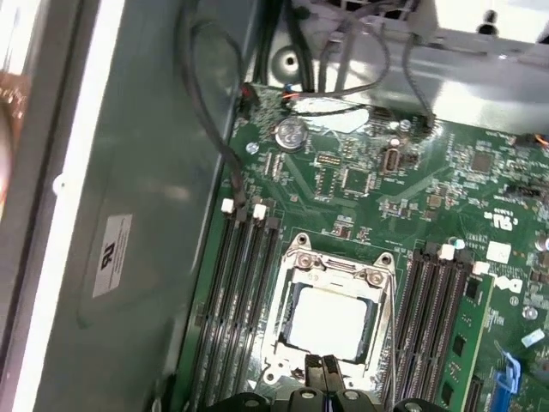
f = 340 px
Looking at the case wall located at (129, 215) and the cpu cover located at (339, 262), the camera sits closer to the case wall.
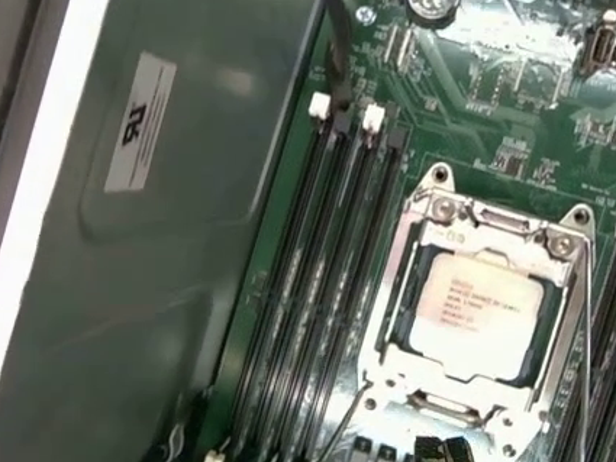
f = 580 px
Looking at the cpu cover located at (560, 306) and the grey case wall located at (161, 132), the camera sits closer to the grey case wall.
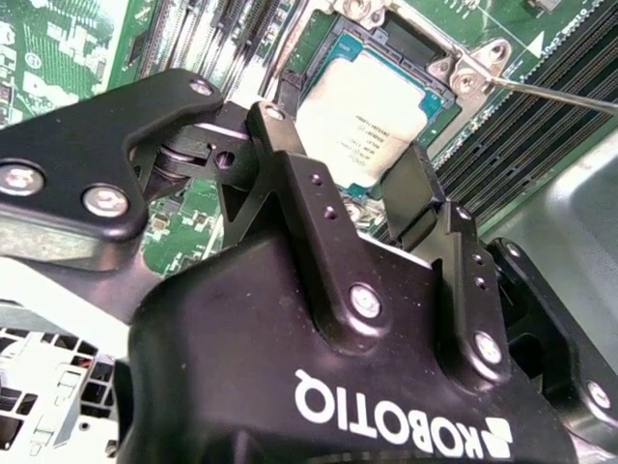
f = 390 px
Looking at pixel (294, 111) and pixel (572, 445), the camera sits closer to pixel (572, 445).
